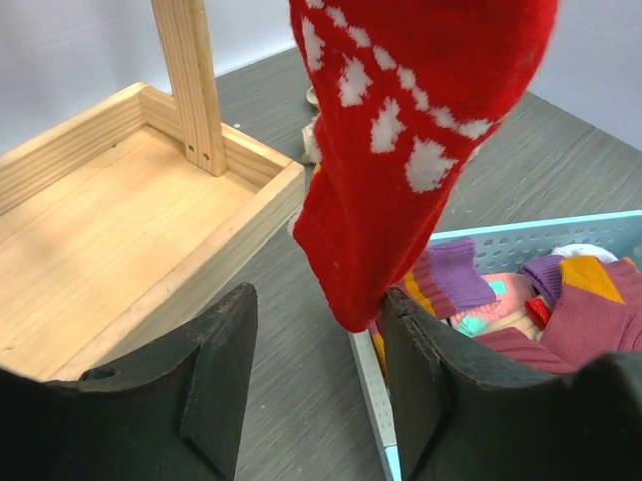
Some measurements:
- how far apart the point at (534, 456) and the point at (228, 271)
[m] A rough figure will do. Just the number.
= 0.36
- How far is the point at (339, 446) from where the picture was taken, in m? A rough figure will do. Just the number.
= 0.32
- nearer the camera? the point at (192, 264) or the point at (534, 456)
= point at (534, 456)
